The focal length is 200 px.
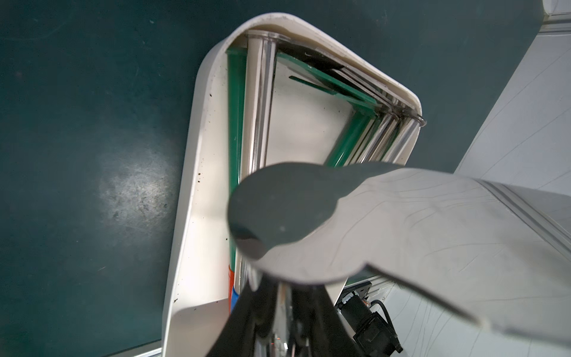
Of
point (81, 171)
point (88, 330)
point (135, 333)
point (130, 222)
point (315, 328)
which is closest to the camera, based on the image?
point (315, 328)

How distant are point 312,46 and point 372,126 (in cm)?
14.5

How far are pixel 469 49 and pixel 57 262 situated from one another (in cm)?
61.8

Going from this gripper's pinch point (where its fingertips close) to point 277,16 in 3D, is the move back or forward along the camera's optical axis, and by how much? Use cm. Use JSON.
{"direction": "forward", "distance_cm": 1.9}

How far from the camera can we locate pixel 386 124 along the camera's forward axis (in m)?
0.234

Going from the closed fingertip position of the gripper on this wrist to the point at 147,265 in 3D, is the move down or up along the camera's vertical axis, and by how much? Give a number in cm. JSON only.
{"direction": "down", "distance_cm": 4.5}

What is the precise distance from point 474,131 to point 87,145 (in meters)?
0.731

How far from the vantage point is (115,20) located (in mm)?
136

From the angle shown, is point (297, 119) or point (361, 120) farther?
point (361, 120)

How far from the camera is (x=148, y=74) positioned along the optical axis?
0.510 ft

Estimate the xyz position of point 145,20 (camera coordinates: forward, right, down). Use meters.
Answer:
(0.143, -0.098, -0.102)

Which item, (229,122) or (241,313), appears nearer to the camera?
(241,313)

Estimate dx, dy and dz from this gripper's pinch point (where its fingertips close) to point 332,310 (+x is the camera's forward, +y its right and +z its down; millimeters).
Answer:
(-28, 17, -7)

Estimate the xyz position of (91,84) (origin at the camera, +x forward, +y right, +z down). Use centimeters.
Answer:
(14.3, -13.7, -5.9)

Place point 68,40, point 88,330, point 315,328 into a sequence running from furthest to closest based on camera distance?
point 88,330, point 68,40, point 315,328

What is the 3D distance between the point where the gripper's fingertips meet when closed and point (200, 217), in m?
0.158

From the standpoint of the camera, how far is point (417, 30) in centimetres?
27.1

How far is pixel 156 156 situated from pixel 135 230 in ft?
0.251

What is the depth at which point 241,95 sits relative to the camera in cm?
16.2

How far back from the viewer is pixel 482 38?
1.160 ft

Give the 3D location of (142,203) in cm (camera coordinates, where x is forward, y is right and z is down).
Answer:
(19.2, -13.4, 2.7)

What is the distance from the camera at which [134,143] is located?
6.67 inches

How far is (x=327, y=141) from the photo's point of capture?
0.269m

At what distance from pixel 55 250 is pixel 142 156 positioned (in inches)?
4.18

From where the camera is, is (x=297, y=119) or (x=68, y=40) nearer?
(x=68, y=40)

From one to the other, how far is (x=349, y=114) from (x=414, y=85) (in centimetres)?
13.8

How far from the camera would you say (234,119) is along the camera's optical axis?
6.83 inches
